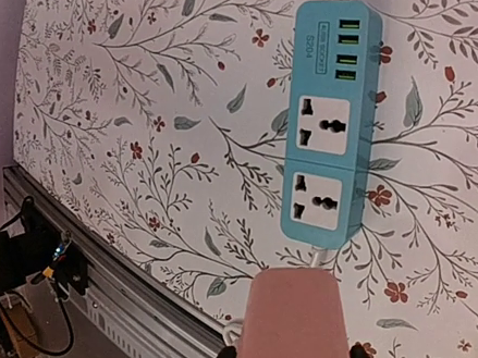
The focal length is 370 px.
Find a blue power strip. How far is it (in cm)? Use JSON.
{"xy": [338, 34], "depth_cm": 21.3}
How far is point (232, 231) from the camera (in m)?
0.32
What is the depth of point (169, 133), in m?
0.33
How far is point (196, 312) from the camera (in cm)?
36.3
